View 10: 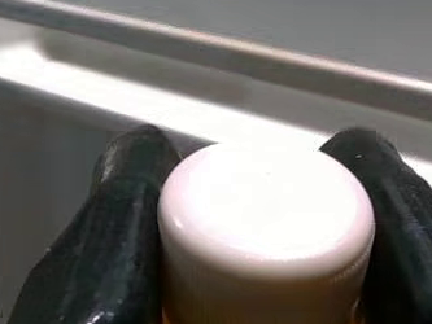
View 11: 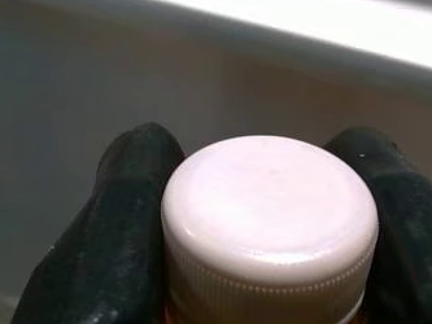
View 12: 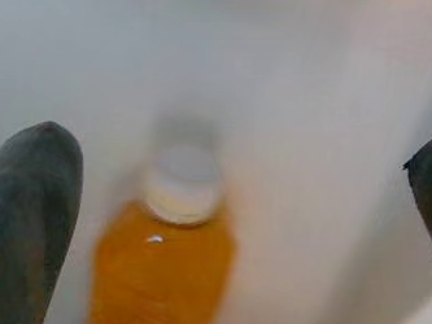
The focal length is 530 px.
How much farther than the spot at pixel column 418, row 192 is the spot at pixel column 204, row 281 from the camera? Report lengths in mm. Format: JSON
{"result_mm": 102}
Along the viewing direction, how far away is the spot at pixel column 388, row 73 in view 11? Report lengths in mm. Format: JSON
{"result_mm": 128}
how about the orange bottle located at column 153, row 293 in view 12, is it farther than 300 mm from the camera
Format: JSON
{"result": false}
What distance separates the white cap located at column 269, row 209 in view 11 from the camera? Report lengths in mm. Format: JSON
{"result_mm": 67}
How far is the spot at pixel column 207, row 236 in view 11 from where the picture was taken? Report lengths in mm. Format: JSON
{"result_mm": 63}
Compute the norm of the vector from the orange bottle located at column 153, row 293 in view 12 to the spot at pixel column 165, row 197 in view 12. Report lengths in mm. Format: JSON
{"result_mm": 38}
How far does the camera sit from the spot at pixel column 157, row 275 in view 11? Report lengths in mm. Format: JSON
{"result_mm": 65}
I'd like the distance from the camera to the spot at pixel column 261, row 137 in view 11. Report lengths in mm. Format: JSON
{"result_mm": 80}
